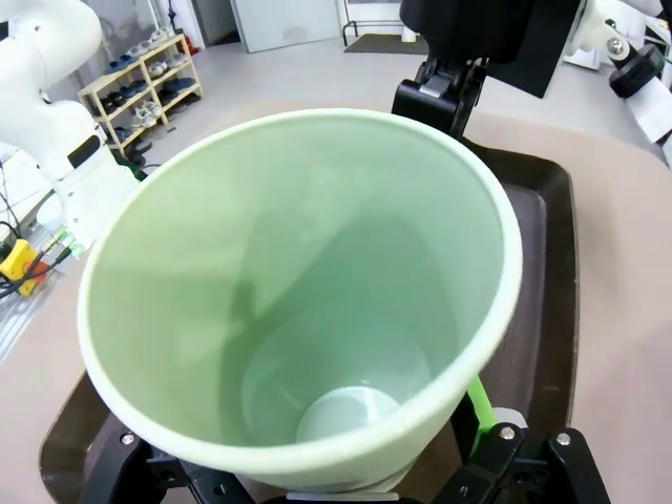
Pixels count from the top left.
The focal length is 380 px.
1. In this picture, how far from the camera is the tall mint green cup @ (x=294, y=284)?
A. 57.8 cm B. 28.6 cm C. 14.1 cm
C.
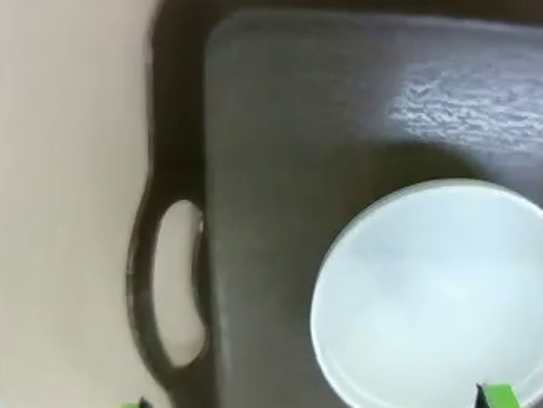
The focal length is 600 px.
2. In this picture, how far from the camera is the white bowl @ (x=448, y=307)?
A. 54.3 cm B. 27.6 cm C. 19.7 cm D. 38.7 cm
B.
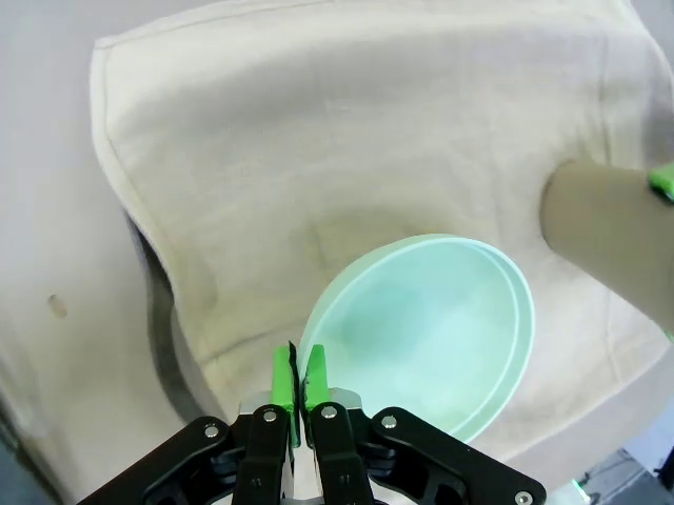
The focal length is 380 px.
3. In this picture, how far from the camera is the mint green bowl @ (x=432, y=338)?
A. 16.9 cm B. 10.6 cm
A.
